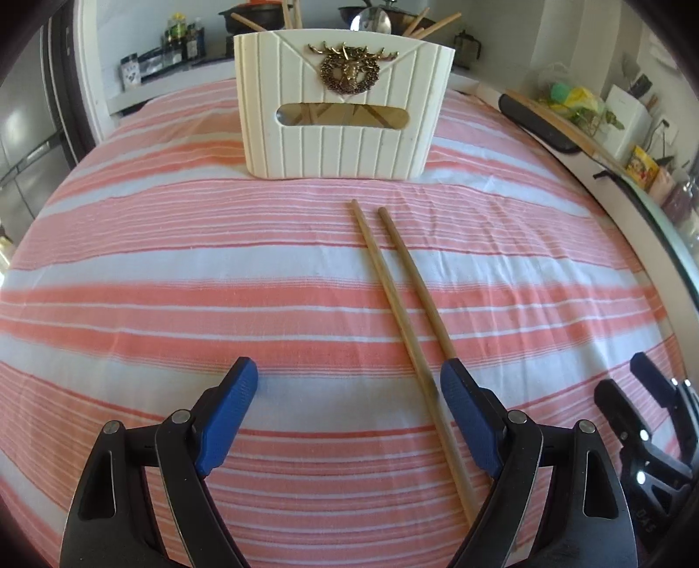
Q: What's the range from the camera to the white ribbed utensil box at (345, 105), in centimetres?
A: Close to 15.8 cm.
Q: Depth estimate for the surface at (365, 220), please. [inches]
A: Depth: 7.1 in.
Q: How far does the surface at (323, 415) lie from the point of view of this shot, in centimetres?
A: The camera is 10.9 cm from the surface at (323, 415).
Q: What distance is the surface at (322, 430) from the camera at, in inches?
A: Estimated at 4.1 in.
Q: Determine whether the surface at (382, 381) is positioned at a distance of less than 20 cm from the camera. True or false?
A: true
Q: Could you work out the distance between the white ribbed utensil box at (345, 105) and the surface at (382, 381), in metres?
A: Around 0.177 m, point to point.
